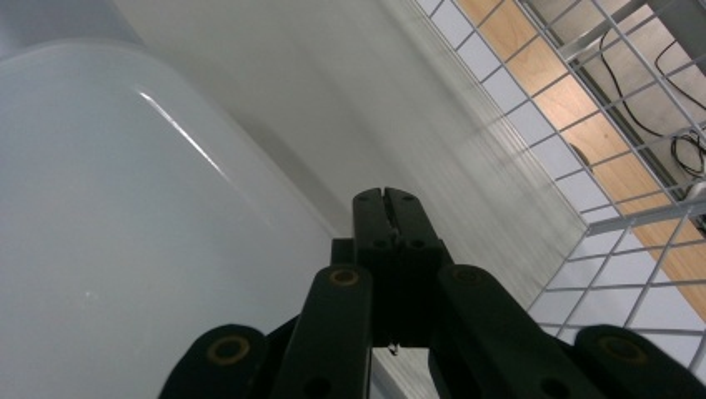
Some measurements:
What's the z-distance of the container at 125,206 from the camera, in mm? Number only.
149
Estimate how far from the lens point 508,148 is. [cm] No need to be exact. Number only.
21
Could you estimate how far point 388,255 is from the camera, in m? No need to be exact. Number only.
0.08
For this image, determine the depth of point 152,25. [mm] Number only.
161
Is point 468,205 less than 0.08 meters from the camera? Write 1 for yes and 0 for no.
0
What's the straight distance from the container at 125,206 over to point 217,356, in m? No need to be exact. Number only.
0.12
